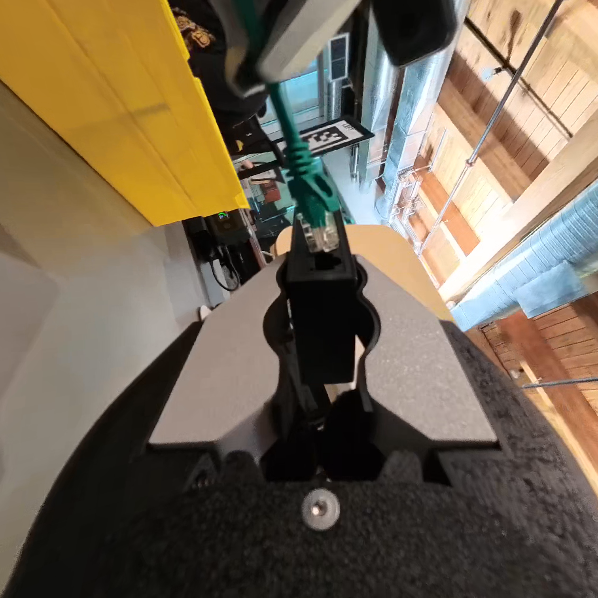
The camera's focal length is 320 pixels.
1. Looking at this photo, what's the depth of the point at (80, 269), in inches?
7.8
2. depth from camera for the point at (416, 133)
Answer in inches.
147.4
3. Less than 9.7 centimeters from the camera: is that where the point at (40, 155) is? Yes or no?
No
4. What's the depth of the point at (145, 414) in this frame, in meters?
0.072
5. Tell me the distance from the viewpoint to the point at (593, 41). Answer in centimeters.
186.5
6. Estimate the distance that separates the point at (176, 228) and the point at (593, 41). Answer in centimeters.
298.4
